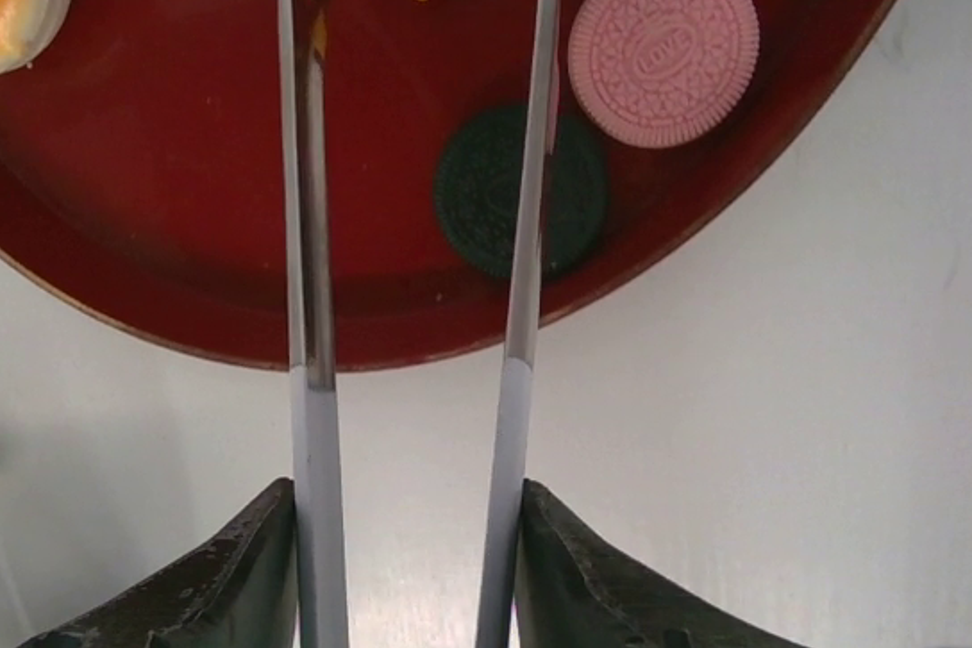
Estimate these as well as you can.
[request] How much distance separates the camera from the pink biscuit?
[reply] Around 185 millimetres
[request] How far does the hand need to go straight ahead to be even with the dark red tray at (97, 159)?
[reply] Around 124 millimetres
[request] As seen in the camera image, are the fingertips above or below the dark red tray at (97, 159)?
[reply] Below
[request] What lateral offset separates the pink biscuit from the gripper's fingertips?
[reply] Right by 62 millimetres
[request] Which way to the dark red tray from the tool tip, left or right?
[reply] Left
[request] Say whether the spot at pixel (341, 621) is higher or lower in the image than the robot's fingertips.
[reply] Lower
